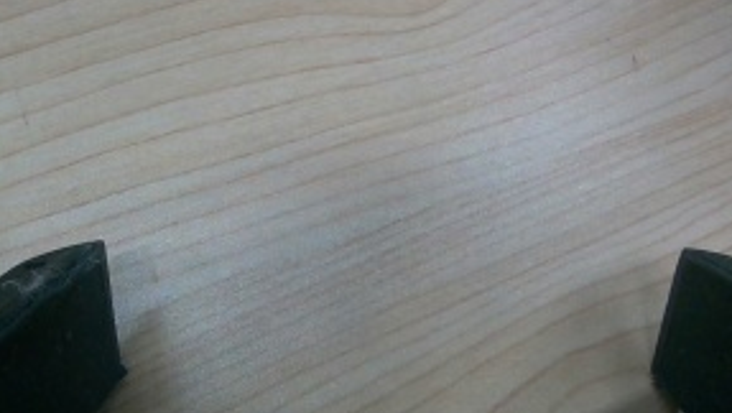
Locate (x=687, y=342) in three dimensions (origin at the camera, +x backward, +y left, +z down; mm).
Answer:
(-80, -46, 20)

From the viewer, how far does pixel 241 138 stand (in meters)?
0.116

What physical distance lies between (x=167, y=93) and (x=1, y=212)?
0.041 meters

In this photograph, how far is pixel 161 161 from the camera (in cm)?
11.2

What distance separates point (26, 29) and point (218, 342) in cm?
9.0

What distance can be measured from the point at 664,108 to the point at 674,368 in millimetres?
64

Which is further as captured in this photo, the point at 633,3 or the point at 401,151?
the point at 633,3

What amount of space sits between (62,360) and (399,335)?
0.176 ft

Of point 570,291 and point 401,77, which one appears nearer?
point 570,291

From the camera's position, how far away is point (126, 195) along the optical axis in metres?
0.108

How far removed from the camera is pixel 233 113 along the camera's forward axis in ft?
0.389

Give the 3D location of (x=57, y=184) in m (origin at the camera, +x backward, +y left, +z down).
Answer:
(-0.108, 0.062, -0.004)

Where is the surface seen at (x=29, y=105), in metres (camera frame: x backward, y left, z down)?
(-0.117, 0.073, -0.022)

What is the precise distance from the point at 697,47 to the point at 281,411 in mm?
123

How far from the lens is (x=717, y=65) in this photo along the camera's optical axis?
132 millimetres

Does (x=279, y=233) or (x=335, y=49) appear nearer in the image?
(x=279, y=233)

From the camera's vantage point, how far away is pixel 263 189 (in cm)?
11.0

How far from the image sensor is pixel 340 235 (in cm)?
10.6

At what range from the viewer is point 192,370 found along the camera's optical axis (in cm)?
9.2

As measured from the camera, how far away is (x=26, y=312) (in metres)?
0.063

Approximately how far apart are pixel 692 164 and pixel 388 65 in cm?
6.7
